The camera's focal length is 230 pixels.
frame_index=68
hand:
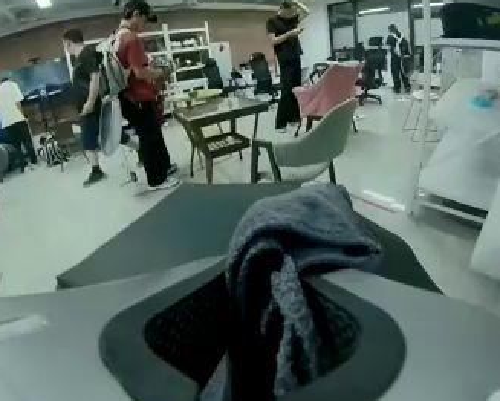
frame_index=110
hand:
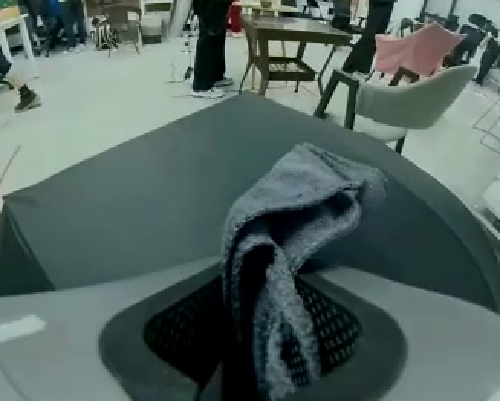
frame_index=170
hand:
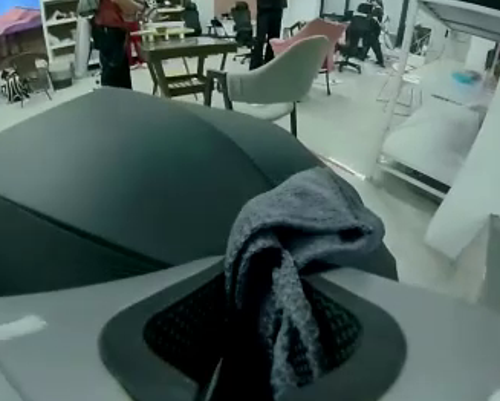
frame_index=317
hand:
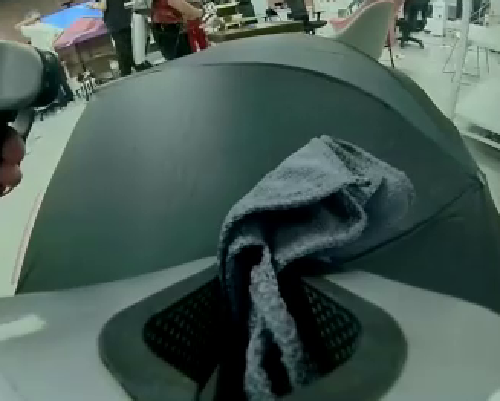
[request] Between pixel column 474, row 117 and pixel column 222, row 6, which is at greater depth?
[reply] pixel column 222, row 6
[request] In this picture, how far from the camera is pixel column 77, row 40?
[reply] approx. 11 ft
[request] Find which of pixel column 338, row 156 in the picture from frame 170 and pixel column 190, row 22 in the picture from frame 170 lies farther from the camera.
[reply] pixel column 190, row 22 in the picture from frame 170
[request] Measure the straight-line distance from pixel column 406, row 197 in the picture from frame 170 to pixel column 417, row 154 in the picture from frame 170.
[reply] approx. 1 ft
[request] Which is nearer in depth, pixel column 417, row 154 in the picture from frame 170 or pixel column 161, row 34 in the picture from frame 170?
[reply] pixel column 417, row 154 in the picture from frame 170
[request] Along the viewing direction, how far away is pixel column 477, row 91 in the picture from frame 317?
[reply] approx. 3 ft
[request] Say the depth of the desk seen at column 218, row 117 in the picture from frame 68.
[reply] approx. 5 ft
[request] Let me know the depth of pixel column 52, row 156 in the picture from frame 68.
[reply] approx. 10 ft
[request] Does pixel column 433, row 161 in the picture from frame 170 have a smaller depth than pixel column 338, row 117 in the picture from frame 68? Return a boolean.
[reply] false
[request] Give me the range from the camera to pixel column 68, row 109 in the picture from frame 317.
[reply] approx. 10 ft
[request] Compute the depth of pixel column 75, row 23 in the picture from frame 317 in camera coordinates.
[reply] approx. 10 ft
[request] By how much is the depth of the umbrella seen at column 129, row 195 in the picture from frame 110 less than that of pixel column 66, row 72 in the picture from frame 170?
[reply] 8 ft
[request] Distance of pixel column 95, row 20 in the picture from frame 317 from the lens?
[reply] approx. 11 ft
